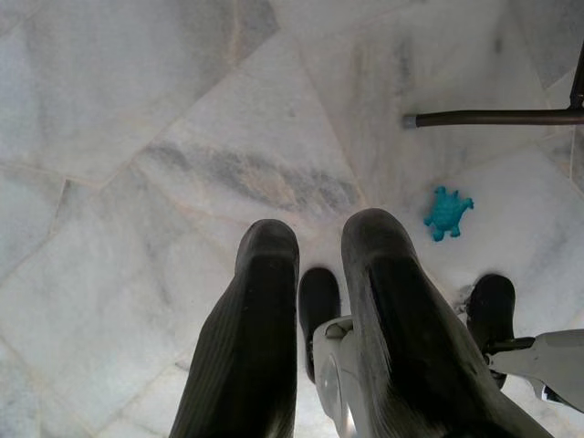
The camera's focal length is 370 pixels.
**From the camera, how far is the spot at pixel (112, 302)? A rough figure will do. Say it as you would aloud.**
Twenty-six inches

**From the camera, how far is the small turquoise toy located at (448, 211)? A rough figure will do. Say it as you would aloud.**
Twenty-five inches

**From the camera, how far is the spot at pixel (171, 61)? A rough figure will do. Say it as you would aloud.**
Twenty-six inches

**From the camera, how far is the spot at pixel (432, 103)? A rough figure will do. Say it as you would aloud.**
Twenty-six inches

